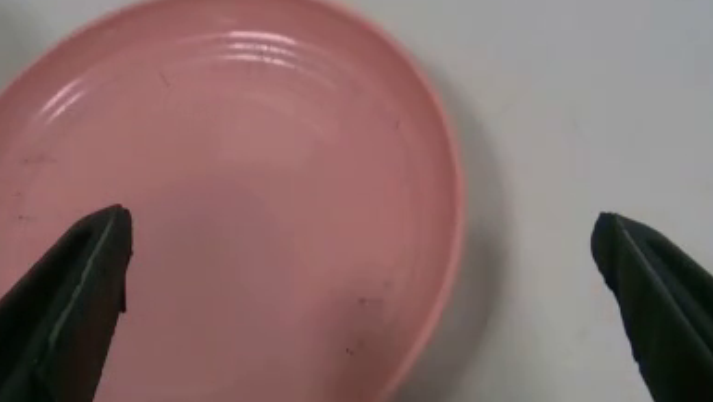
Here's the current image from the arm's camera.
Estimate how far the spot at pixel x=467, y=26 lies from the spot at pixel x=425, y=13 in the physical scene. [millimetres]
Approx. 19 mm.
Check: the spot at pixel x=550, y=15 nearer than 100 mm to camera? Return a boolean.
False
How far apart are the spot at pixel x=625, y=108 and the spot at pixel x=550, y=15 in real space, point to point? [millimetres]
Approx. 52 mm.
